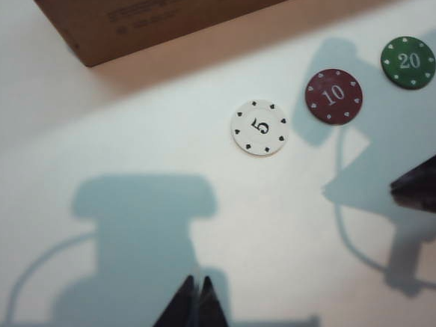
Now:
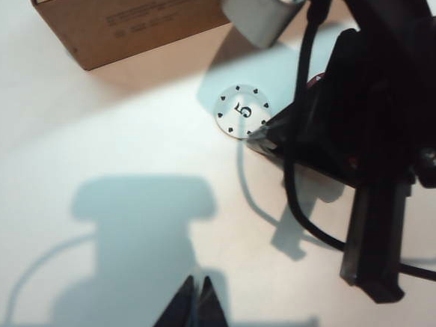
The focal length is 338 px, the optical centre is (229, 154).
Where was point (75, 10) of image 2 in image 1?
[76, 5]
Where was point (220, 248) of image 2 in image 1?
[222, 248]
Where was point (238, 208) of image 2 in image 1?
[240, 207]
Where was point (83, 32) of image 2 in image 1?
[84, 28]
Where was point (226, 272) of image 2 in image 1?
[226, 272]
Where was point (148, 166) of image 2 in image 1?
[149, 164]
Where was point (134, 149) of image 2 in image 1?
[136, 147]
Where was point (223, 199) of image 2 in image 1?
[224, 198]
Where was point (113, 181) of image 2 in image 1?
[114, 179]
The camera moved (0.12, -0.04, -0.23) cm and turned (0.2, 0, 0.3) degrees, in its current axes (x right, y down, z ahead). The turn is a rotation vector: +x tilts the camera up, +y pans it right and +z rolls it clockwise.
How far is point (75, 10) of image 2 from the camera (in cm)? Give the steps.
In image 1: (76, 5)
Lens distortion: small
Without the rotation = (76, 5) rotated by (-0.2, 0, -0.3) degrees = (75, 7)
Disparity in y = 7 - 10 = -3 px, too small to triangulate
Depth: about 18.4 cm
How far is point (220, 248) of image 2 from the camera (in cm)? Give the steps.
In image 1: (222, 248)
Lens distortion: small
Without the rotation = (222, 248) rotated by (-0.2, 0, -0.3) degrees = (222, 249)
Disparity in x = 222 - 220 = 2 px, too small to triangulate
Depth: about 21.4 cm
